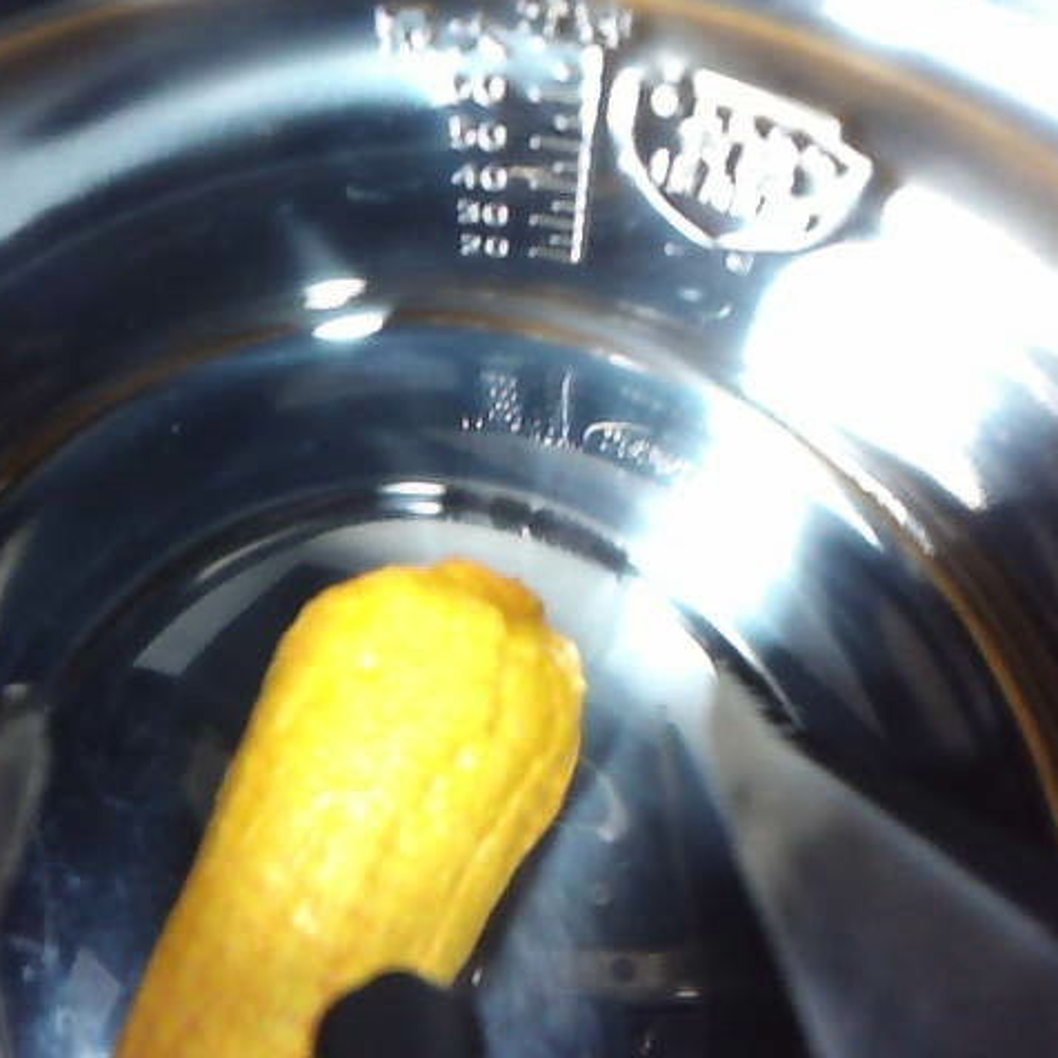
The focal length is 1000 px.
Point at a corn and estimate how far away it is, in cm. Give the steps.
Location: (378, 827)
Edges: (224, 780), (504, 895)
Span in pixels = √((504 − 224)² + (895 − 780)²) = 303 px
Actual span ≈ 3.6 cm
Distance from the camera = focal length × actual span / span in pixels = 1000 × 3.6 / 303 = 11.9 cm
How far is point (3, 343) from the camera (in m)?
0.131
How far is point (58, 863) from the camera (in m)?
0.151
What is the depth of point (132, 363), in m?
0.144
